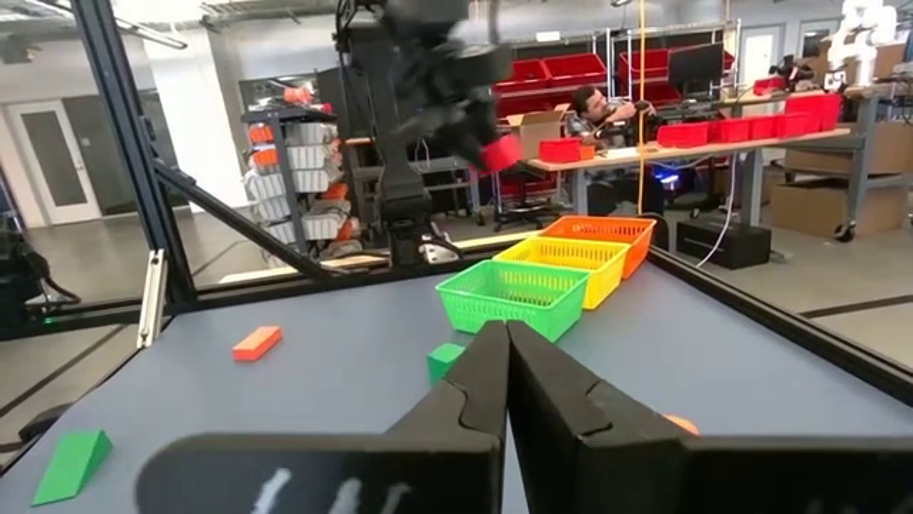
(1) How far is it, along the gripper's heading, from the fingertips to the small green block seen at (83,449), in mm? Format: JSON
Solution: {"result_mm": 193}
